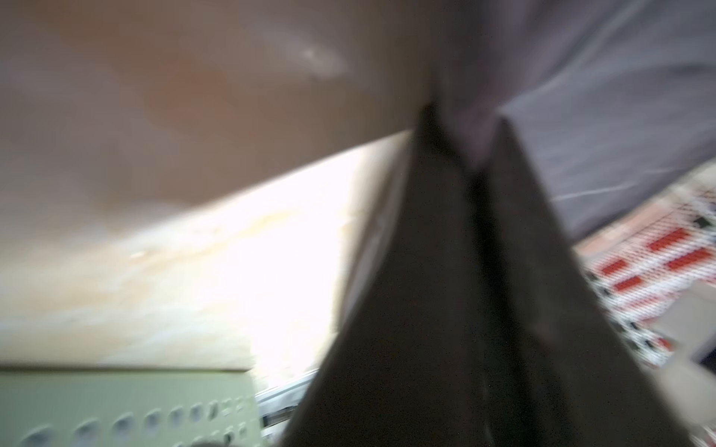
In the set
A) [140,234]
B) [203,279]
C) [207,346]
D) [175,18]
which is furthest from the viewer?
[207,346]

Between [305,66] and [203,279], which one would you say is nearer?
[305,66]

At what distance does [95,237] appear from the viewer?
0.071 m

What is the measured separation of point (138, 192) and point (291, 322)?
0.125m

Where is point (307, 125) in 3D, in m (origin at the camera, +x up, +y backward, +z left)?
(0.026, -0.074, 0.015)

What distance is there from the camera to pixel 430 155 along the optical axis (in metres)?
0.069

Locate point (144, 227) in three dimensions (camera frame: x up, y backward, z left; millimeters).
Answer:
(-3, -75, 64)

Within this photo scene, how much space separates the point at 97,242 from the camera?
72 mm

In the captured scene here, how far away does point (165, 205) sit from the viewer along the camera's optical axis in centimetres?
7.3

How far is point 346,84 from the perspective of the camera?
0.070 metres

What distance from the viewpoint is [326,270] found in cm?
13.5

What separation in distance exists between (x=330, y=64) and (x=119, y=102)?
0.154 feet

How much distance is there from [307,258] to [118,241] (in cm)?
6.7

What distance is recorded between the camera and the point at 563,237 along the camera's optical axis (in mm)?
60

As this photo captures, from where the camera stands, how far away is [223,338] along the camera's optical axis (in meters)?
0.148

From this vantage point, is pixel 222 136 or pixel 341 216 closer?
pixel 222 136

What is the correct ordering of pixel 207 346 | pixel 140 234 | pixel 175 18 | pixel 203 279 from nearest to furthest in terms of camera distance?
pixel 175 18, pixel 140 234, pixel 203 279, pixel 207 346

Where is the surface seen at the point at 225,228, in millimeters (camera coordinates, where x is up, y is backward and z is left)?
(-3, -88, 46)

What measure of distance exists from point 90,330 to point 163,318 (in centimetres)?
2.3

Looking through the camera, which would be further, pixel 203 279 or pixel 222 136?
pixel 203 279

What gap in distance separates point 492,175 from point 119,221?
0.104 meters

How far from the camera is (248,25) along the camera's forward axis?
53 millimetres
